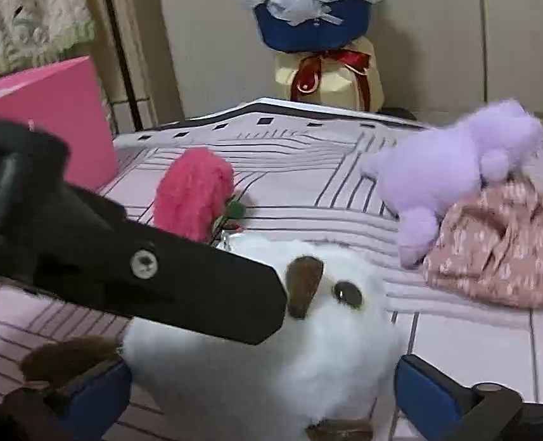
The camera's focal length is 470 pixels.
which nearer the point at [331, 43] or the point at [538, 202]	The point at [538, 202]
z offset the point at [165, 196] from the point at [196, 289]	6.8 inches
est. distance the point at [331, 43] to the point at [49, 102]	20.6 inches
